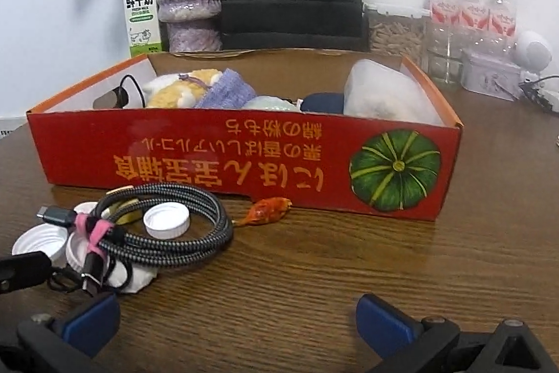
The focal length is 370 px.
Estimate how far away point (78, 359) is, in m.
0.068
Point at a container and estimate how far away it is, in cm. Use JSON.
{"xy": [492, 76], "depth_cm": 46.8}
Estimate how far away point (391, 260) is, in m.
0.200
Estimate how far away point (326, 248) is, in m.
0.213
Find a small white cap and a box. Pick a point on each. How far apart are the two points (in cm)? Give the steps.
Small white cap: pixel (166, 220), depth ≈ 23.1 cm
Box: pixel (329, 162), depth ≈ 21.8 cm
Offset in the image plane ≈ 10.8 cm
Depth offset = 23.1 - 21.8 = 1.3 cm
Straight-line distance = sqrt(offset in the image plane^2 + depth offset^2) = sqrt(10.8^2 + 1.3^2) = 10.9 cm
